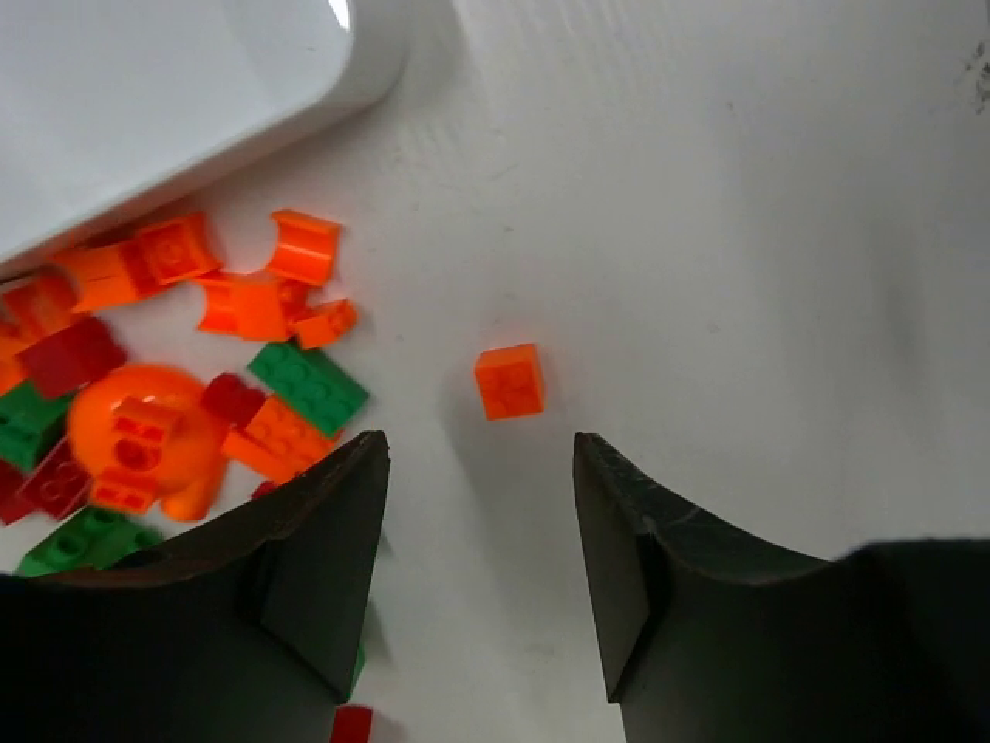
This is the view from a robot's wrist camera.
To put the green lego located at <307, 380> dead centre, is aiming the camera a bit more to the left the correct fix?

yes

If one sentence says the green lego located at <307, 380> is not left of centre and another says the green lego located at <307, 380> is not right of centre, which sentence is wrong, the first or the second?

the first

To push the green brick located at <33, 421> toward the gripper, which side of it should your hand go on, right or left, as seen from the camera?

left

